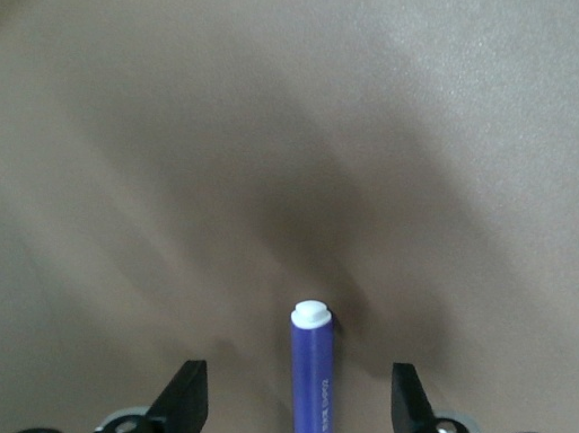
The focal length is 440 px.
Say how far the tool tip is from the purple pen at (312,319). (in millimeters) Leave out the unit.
25
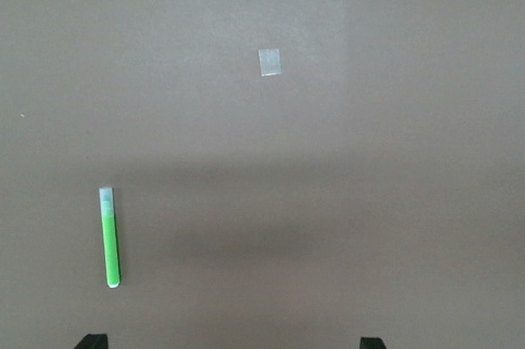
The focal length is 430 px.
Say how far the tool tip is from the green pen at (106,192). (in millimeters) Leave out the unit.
416
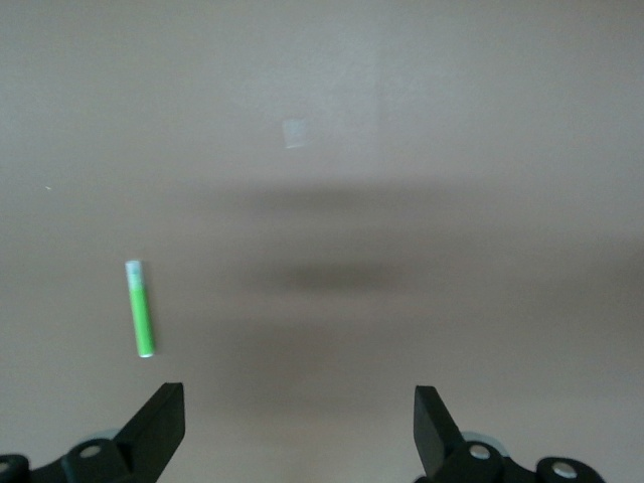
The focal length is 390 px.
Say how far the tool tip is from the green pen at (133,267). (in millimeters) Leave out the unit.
398
